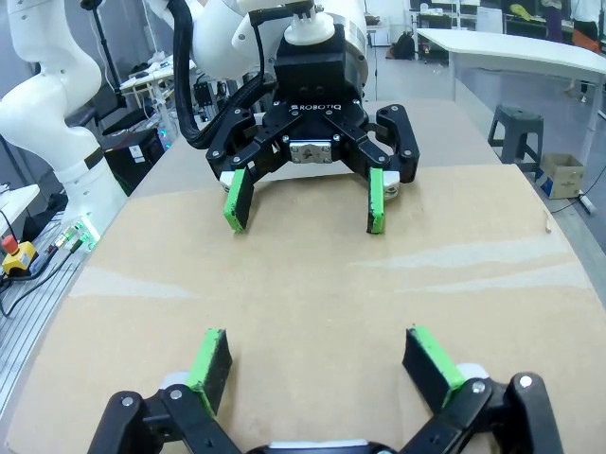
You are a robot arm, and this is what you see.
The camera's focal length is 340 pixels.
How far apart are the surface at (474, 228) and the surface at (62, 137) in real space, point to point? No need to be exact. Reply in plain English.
Taking depth into account, the surface at (474, 228) and the surface at (62, 137) are 26 inches apart.
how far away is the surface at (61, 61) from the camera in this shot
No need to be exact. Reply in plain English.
Relative to the camera, the surface at (61, 61) sits at a depth of 18 inches.
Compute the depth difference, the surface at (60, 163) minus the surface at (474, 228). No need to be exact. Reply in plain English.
Measured from the camera, the surface at (60, 163) sits behind the surface at (474, 228) by 13 inches.
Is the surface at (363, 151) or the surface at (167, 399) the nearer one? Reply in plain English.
Looking at the surface at (363, 151) and the surface at (167, 399), what sits nearer the lens is the surface at (167, 399).
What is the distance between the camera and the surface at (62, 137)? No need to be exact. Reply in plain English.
The surface at (62, 137) sits 20 inches from the camera.
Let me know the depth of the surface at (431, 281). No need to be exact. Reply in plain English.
The surface at (431, 281) lies at roughly 7 inches from the camera.
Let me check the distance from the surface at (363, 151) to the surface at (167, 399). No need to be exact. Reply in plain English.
Measured point to point, the surface at (363, 151) and the surface at (167, 399) are 7 inches apart.
